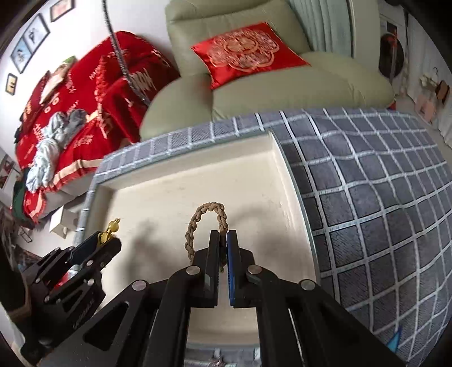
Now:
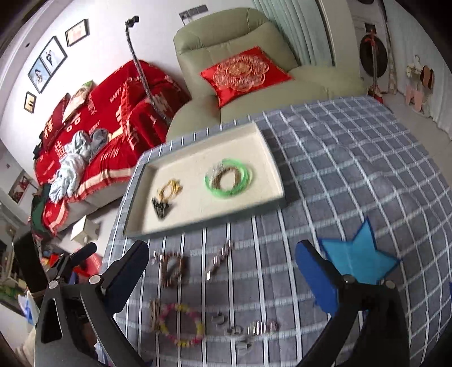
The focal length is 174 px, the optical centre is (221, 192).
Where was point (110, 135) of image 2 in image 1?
[88, 116]
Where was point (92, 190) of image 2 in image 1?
[67, 180]
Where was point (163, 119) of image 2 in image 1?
[141, 101]
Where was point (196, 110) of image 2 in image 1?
[183, 92]
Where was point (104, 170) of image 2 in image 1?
[77, 159]
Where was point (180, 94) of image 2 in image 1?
[169, 70]
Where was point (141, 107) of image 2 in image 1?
[116, 87]
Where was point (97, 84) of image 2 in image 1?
[78, 59]
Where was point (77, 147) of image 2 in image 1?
[53, 130]
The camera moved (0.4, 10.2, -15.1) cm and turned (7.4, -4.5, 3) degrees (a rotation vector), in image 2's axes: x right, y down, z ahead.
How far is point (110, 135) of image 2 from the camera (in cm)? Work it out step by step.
In image 1: (88, 116)
Lens distortion: too large to triangulate
Depth ~ 129.7 cm
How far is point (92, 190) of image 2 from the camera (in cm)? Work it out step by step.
In image 1: (67, 180)
Lens distortion: too large to triangulate
Depth ~ 106.0 cm
